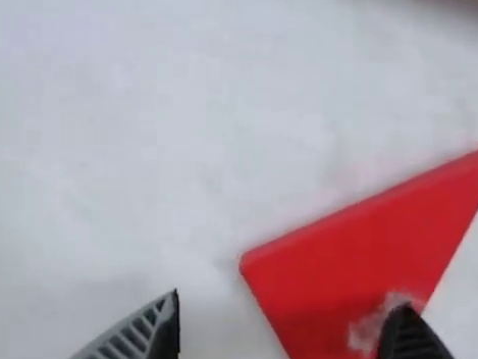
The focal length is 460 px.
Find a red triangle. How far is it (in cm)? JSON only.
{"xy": [322, 277], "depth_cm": 12.4}
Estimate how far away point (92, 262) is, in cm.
13.6
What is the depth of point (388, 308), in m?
0.126
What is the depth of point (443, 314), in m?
0.132
